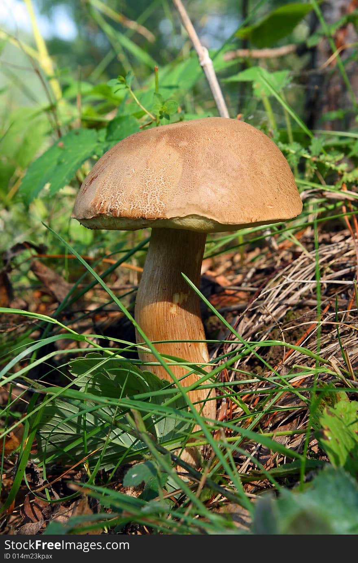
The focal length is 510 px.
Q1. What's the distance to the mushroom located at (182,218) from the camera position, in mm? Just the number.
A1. 199

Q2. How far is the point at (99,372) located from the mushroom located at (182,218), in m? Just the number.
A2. 0.075

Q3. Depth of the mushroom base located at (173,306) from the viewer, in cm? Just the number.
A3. 24.8

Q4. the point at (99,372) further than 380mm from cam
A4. No

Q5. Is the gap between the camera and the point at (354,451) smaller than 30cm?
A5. Yes

